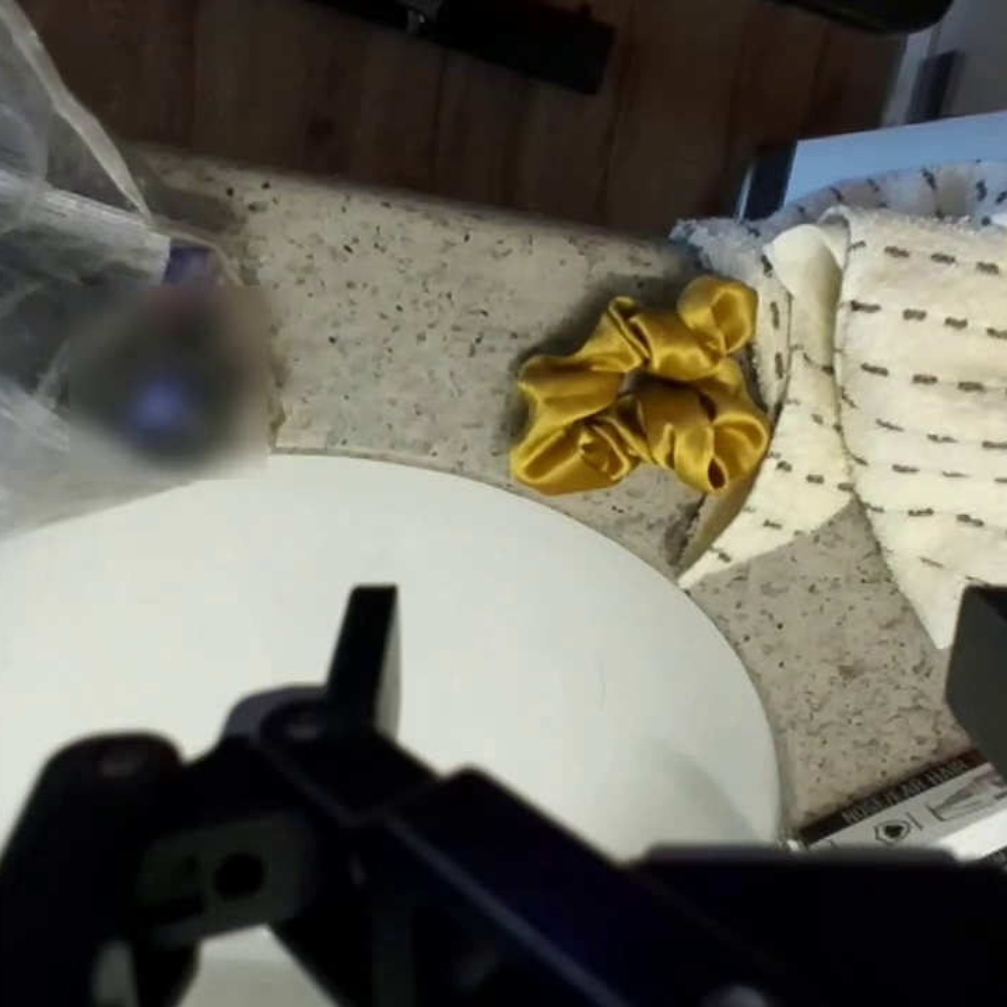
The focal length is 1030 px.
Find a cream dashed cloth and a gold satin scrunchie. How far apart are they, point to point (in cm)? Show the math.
Cream dashed cloth: at (967, 337), depth ≈ 36.3 cm
Gold satin scrunchie: at (687, 421), depth ≈ 36.3 cm
Difference in the image plane ≈ 10.3 cm
Depth difference = 36.3 − 36.3 = 0.0 cm
Total distance = √(difference in the image plane² + depth difference²) = √(10.3² + 0.0²) = 10.3 cm
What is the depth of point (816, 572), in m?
0.427
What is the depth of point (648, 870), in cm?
9.6
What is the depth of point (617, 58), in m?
1.184
